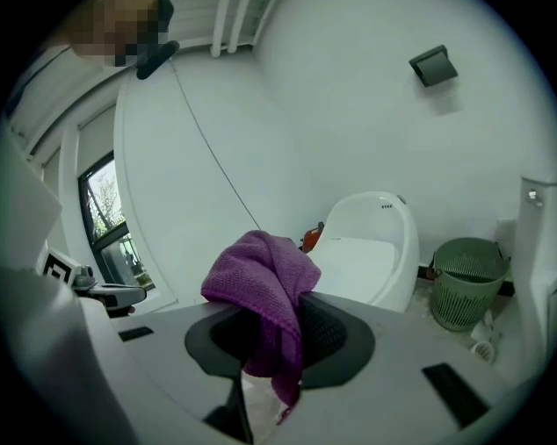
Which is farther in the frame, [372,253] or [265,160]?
[265,160]

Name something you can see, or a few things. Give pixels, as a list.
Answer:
- purple knit cloth [264,280]

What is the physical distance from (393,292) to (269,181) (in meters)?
1.014

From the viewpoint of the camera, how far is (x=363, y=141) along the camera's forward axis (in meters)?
0.645

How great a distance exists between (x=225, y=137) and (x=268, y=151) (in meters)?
0.368

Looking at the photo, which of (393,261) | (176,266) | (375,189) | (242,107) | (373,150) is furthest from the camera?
(242,107)

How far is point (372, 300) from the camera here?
0.260 m

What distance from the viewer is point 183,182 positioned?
0.819 m

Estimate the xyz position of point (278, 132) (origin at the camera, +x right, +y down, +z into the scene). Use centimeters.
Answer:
(-0.5, -80.7, 106.5)

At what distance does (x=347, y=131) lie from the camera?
699mm

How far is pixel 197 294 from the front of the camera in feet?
2.807

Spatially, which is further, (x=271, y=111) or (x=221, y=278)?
(x=271, y=111)

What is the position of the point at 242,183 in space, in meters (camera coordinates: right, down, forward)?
(-0.270, -0.301, 0.971)

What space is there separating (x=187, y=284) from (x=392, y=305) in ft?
3.882

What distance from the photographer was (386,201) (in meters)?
0.425

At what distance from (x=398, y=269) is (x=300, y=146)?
3.898ft

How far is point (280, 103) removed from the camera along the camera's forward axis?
3.454 ft

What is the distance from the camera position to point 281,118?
42.34 inches
